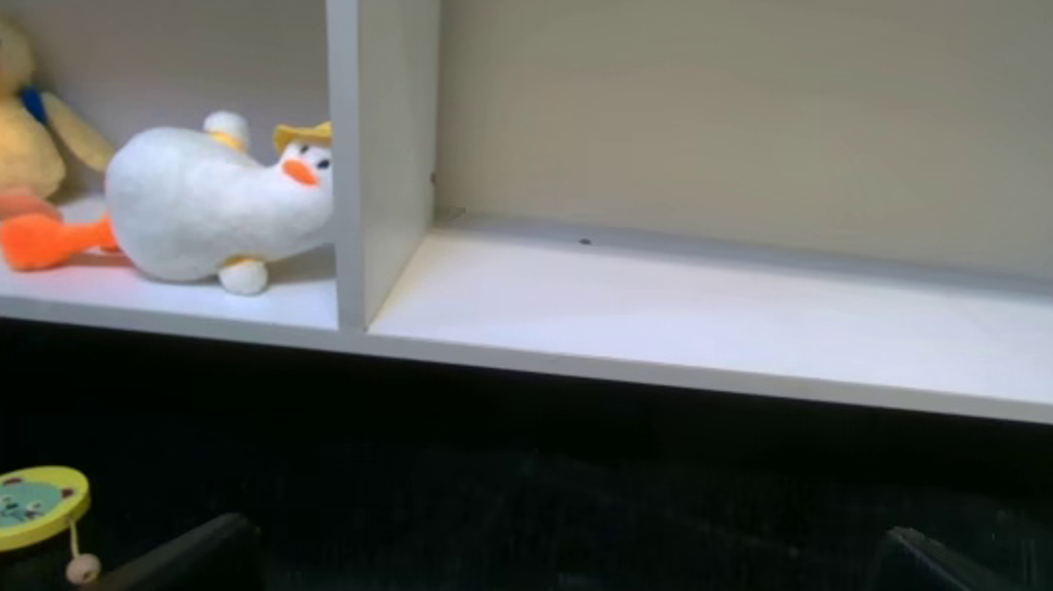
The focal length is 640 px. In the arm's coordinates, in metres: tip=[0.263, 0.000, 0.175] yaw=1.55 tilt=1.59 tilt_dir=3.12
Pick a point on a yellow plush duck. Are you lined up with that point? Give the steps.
Yellow plush duck: at (2, 155)
Where the gripper would land if lowered straight down: below the image
Gap right in the image ≈ -0.312 m
Gap up in the image ≈ 0.276 m
Image right, in the arm's axes = (cos(yaw), sin(yaw)) = (cos(1.55), sin(1.55)) = (0.021, 1.000)
Image up, in the arm's axes = (-sin(yaw), cos(yaw)) = (-1.000, 0.021)
Move = gap right * image right + gap up * image up = -0.312 * (0.021, 1.000) + 0.276 * (-1.000, 0.021) = (-0.283, -0.306) m
Goal = tip + move = (0.263, 0.000) + (-0.283, -0.306) = (-0.020, -0.306) m
Distance to move = sqrt((-0.283)^2 + (-0.306)^2) = 0.417 m
Lined up (within 0.02 m)? 0.417 >= 0.02, so no
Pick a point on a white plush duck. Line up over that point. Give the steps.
White plush duck: at (214, 214)
Where the gripper would land if lowered straight down: below the image
Gap right in the image ≈ -0.169 m
Gap up in the image ≈ 0.219 m
Image right, in the arm's axes = (cos(yaw), sin(yaw)) = (cos(1.55), sin(1.55)) = (0.021, 1.000)
Image up, in the arm's axes = (-sin(yaw), cos(yaw)) = (-1.000, 0.021)
Move = gap right * image right + gap up * image up = -0.169 * (0.021, 1.000) + 0.219 * (-1.000, 0.021) = (-0.223, -0.164) m
Goal = tip + move = (0.263, 0.000) + (-0.223, -0.164) = (0.040, -0.164) m
Distance to move = sqrt((-0.223)^2 + (-0.164)^2) = 0.277 m
Lined up before the move (within 0.02 m)? 0.277 >= 0.02, so no
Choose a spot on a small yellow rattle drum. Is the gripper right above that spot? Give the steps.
Small yellow rattle drum: at (14, 511)
Where the gripper would land if lowered straight down: below the image
Gap right in the image ≈ -0.233 m
Gap up in the image ≈ 0.135 m
Image right, in the arm's axes = (cos(yaw), sin(yaw)) = (cos(1.55), sin(1.55)) = (0.021, 1.000)
Image up, in the arm's axes = (-sin(yaw), cos(yaw)) = (-1.000, 0.021)
Move = gap right * image right + gap up * image up = -0.233 * (0.021, 1.000) + 0.135 * (-1.000, 0.021) = (-0.140, -0.230) m
Goal = tip + move = (0.263, 0.000) + (-0.140, -0.230) = (0.123, -0.230) m
Distance to move = sqrt((-0.140)^2 + (-0.230)^2) = 0.269 m
Lined up (within 0.02 m)? 0.269 >= 0.02, so no
